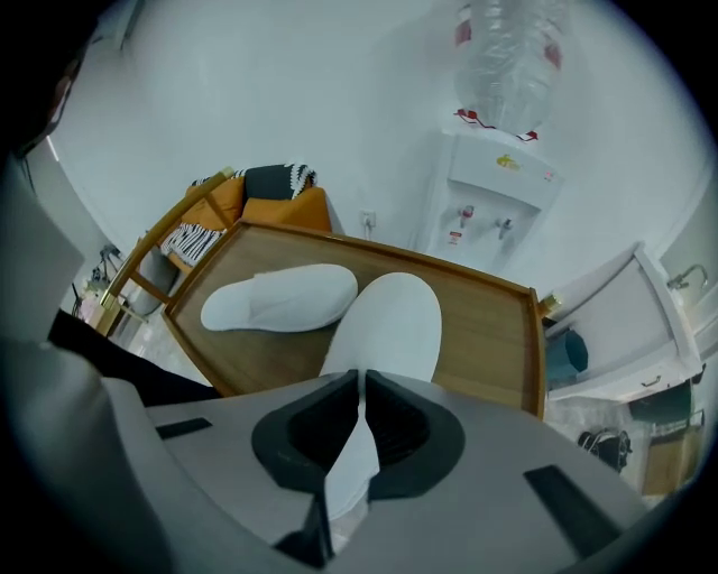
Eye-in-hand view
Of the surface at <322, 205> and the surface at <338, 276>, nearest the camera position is the surface at <338, 276>.
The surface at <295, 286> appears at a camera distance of 22.4 centimeters.
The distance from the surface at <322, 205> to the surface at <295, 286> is 76.8 centimeters.
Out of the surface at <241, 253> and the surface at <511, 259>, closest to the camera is the surface at <241, 253>.
